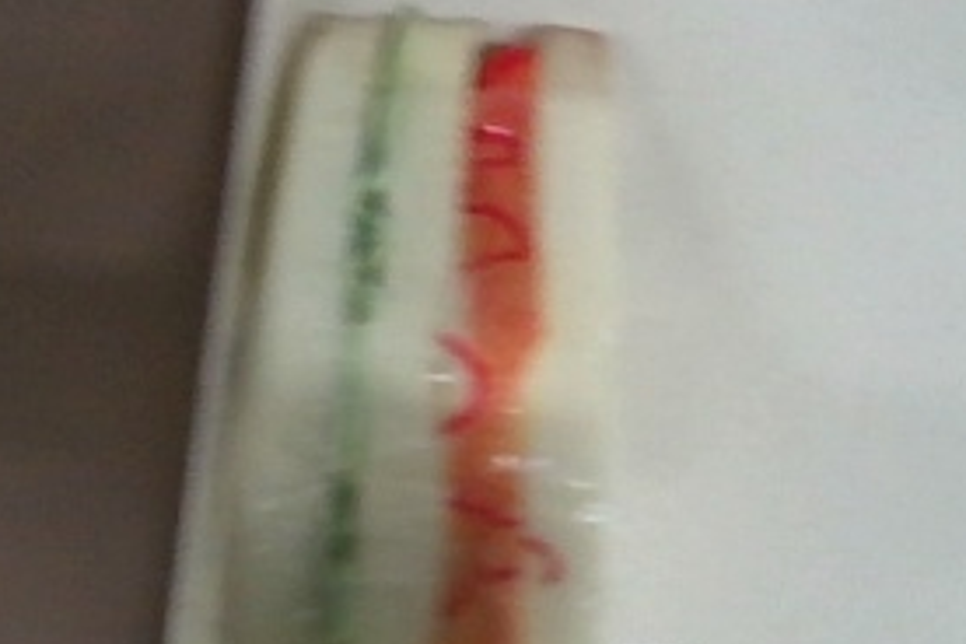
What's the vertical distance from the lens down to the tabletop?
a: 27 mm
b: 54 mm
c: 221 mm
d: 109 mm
c
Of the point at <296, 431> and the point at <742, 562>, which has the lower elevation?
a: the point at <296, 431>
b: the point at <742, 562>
b
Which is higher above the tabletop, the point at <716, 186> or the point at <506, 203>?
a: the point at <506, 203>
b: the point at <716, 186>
a
